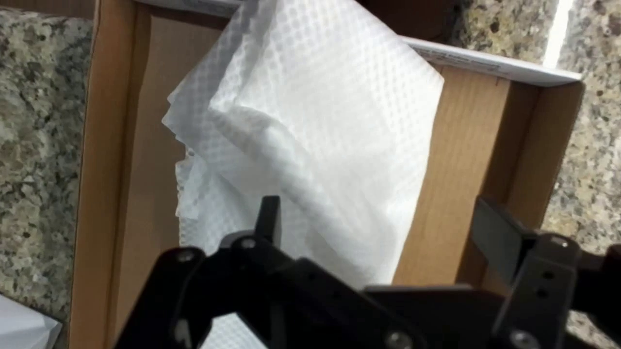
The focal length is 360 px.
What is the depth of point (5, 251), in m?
0.30
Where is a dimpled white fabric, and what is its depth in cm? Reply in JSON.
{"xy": [335, 111], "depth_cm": 20.8}
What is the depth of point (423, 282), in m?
0.30
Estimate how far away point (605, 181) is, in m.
0.29
